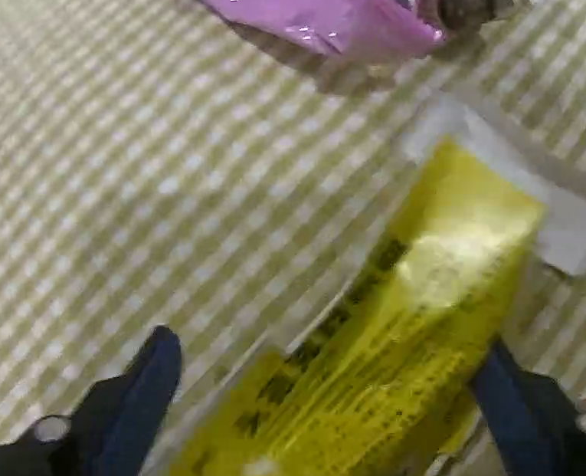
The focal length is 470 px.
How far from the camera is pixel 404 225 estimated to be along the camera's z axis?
0.103m

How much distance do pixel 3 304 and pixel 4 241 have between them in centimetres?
2.4

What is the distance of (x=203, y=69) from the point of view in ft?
0.543

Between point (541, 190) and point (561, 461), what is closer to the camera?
point (561, 461)

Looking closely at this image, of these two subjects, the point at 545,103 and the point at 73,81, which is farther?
the point at 73,81

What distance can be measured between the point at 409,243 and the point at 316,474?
56 mm

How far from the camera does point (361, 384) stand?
9.9 centimetres

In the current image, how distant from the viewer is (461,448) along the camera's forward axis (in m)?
0.124

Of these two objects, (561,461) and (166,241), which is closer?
(561,461)

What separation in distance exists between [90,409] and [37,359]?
8.3 cm

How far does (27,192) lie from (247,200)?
3.52 inches

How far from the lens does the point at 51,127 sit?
6.61 inches

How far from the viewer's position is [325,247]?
5.74 inches

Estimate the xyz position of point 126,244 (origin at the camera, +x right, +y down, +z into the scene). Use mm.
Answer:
(-56, 3, 153)

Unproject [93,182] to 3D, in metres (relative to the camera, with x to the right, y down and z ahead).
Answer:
(-0.073, -0.019, 0.160)

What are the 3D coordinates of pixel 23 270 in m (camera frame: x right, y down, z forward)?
(-0.101, 0.013, 0.155)

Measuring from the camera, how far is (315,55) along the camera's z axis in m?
0.162

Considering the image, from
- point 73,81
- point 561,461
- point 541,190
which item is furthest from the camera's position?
point 73,81

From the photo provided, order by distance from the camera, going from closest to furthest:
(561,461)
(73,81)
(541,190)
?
(561,461), (541,190), (73,81)

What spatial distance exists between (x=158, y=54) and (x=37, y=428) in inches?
5.64

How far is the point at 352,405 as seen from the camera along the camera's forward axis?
0.098 metres

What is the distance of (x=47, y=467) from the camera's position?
65 millimetres

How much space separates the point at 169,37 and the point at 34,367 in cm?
13.5
